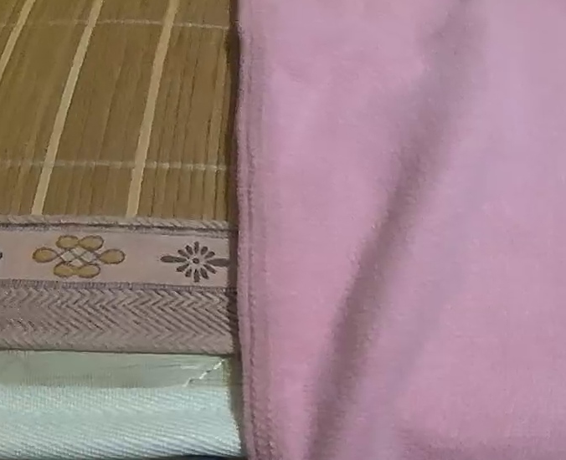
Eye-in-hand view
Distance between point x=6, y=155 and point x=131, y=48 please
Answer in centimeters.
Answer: About 5.8 centimeters
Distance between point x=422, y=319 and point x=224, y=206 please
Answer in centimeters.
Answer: About 6.6 centimeters
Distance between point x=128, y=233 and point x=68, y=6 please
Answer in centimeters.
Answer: About 10.7 centimeters
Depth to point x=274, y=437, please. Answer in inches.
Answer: About 5.7 inches
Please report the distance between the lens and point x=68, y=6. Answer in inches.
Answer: About 8.8 inches
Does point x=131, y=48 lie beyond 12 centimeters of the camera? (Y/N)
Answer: Y
